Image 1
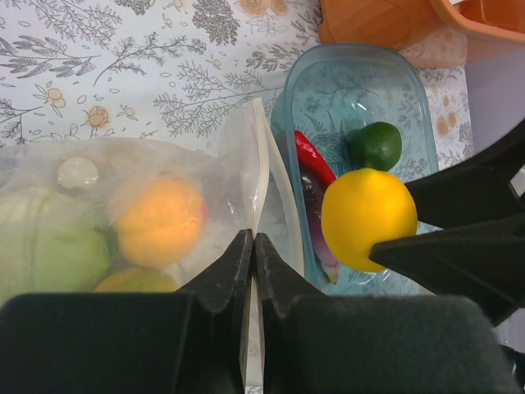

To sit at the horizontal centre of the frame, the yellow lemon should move left.
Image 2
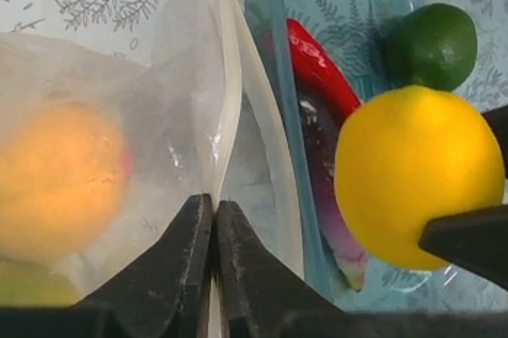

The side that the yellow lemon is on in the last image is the right.
